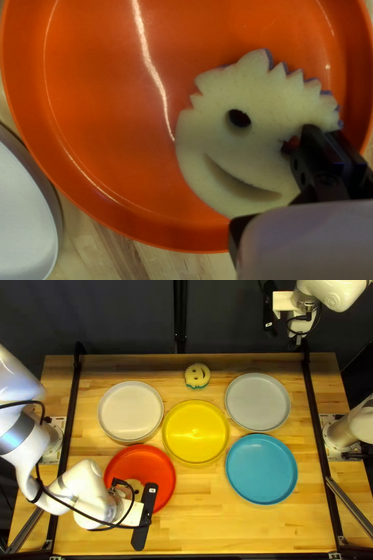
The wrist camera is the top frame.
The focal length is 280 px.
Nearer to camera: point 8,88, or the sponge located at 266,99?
the sponge located at 266,99
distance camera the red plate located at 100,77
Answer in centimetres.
21.2cm
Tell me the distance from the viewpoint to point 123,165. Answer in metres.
0.239m
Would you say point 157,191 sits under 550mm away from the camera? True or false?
true
